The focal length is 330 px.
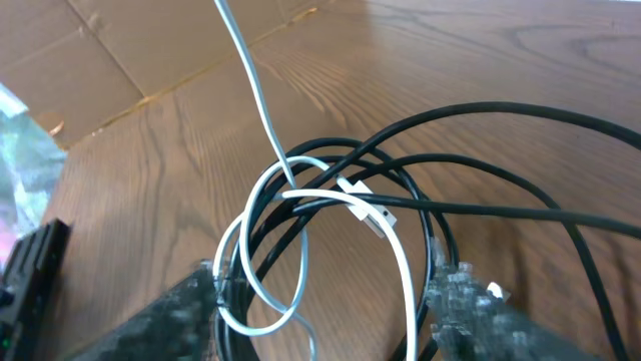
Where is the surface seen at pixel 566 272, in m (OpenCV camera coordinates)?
(0.152, 0.057, 0.196)

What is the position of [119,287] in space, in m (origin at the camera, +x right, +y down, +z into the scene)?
(-0.202, 0.111, 0.330)

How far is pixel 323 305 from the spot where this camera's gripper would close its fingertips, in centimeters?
15.4

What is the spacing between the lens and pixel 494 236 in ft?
0.751

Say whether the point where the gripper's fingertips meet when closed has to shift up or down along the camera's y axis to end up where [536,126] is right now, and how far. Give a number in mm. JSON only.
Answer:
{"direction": "up", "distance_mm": 81}

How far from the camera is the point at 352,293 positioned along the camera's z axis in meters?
0.237

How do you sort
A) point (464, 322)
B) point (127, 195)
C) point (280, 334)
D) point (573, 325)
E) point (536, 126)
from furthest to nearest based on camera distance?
point (127, 195) → point (536, 126) → point (280, 334) → point (573, 325) → point (464, 322)

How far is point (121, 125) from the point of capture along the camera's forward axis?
27.41 inches

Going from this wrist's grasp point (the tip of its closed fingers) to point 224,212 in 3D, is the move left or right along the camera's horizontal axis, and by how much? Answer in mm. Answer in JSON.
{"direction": "left", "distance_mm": 102}

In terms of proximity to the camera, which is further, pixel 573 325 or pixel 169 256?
pixel 169 256

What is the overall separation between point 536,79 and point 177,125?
21.20 inches

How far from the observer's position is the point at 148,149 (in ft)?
1.808

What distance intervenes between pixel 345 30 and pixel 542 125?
17.49 inches

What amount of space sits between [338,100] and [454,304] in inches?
15.43

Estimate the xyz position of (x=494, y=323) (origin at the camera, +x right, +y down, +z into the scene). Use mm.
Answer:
(35, 29, 64)

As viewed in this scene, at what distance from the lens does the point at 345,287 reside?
0.794 feet

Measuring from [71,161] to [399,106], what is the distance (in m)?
0.651

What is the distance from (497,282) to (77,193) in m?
0.607

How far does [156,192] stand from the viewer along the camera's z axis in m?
0.441

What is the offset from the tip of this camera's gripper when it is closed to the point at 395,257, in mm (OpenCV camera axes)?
(59, 24, 150)

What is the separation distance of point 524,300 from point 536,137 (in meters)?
0.152

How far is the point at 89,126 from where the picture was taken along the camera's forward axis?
731 mm

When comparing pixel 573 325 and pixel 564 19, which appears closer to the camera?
pixel 573 325

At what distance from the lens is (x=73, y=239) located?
0.431 metres

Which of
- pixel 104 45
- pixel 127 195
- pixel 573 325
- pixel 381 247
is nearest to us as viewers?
pixel 573 325

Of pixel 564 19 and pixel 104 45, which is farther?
pixel 104 45

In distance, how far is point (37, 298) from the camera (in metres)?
0.344
